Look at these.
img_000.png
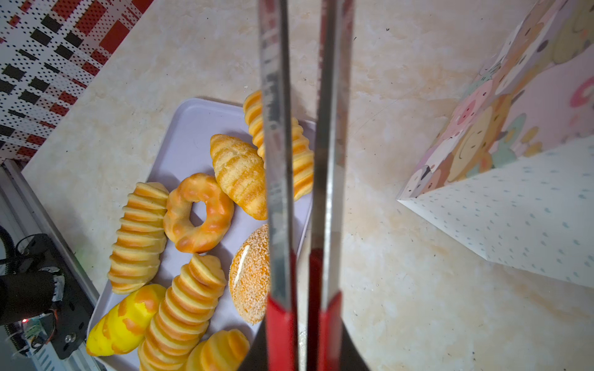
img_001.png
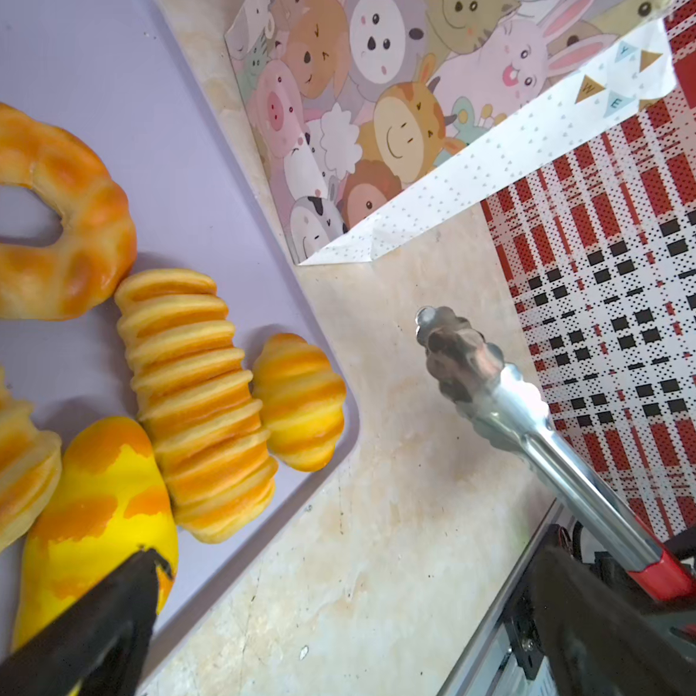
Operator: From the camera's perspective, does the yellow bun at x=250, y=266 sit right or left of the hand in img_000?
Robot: left
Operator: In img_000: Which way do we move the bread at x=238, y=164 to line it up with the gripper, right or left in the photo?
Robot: right
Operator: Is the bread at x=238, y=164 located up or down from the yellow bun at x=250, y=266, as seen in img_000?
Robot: up
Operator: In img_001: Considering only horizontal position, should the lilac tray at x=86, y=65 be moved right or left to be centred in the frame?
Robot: right
